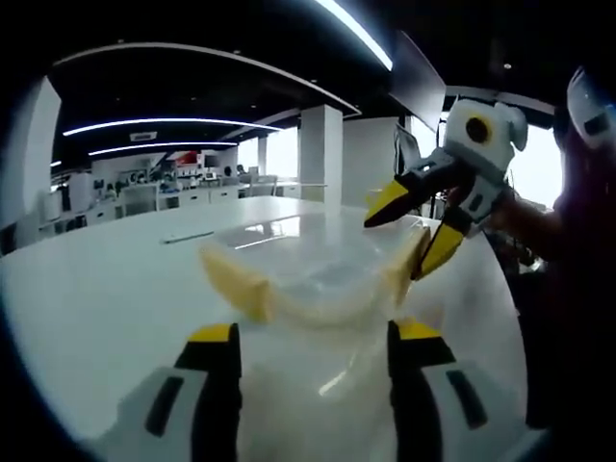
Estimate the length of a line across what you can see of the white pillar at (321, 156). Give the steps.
True span: about 105.9 cm
Edge pixels: (299, 156), (342, 156)
Span in pixels = 342 - 299 = 43 px
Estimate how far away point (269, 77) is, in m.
2.919
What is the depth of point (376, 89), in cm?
333.8
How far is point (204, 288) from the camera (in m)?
0.218
